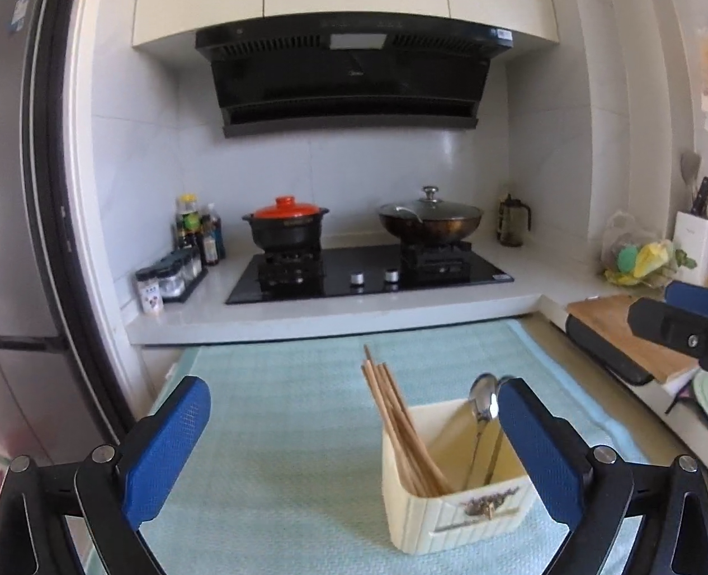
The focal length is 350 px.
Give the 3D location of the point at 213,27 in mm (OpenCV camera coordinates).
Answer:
(-366, -675, 654)

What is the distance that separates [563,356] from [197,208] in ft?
3.97

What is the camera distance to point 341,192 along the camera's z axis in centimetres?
122.2

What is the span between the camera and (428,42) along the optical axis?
2.638 feet

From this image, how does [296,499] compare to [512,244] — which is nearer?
[296,499]

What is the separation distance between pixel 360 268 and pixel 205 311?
0.46 meters

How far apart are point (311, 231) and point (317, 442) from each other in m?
0.62

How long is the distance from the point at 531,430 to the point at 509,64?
144.0 centimetres

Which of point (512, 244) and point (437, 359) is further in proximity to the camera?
point (512, 244)

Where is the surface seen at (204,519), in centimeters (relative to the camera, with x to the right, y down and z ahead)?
(-18.6, 29.2, 33.3)

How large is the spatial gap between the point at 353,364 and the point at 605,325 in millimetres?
528

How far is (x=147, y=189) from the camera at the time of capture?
846mm

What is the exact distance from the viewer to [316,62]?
0.88 m

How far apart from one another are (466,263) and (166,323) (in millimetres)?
826

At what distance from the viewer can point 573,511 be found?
0.06m

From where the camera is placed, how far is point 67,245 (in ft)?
1.78

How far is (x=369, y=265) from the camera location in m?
1.04

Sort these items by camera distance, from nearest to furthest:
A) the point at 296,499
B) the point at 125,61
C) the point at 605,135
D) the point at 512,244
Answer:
the point at 296,499
the point at 125,61
the point at 605,135
the point at 512,244

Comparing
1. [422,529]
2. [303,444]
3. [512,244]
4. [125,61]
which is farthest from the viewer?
[512,244]

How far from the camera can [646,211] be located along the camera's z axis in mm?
741

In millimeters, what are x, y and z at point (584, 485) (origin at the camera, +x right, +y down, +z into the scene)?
(53, 45, 56)

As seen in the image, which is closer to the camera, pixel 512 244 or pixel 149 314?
pixel 149 314

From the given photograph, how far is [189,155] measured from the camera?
1098 millimetres
